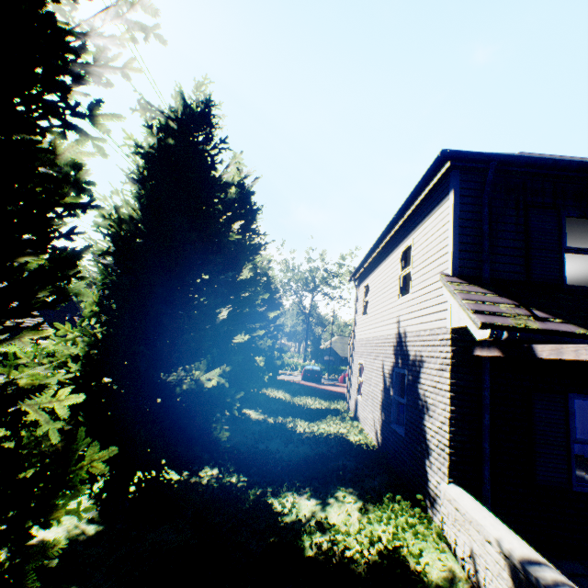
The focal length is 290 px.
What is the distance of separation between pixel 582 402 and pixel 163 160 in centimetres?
1609

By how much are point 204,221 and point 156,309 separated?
2.93m

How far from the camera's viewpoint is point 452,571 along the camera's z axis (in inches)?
168

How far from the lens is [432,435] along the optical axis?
226 inches

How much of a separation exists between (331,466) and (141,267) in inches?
273

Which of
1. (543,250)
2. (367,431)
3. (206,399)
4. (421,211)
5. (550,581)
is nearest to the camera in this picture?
(550,581)

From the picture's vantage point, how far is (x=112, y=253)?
639cm

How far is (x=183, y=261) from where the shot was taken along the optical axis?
7.08m

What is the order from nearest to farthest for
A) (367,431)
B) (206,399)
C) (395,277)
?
(206,399) < (395,277) < (367,431)

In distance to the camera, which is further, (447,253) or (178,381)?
(178,381)

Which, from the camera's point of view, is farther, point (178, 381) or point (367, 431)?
point (367, 431)

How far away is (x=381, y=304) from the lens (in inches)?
412

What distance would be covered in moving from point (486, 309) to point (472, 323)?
0.41 m

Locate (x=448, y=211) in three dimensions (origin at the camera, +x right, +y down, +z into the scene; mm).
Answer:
(3194, -1697, 6066)

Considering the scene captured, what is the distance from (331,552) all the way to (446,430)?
2811 millimetres

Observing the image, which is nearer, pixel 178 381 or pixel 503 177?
pixel 503 177

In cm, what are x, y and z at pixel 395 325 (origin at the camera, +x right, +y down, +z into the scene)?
(300, 94, 870)

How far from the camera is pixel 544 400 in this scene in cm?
520

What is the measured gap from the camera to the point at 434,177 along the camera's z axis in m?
6.38

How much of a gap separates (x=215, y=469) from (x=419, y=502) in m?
5.60

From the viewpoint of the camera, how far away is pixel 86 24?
3.26 metres

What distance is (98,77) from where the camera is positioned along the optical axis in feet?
12.1

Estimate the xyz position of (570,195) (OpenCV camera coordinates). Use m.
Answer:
(5.56, -1.99, 5.92)
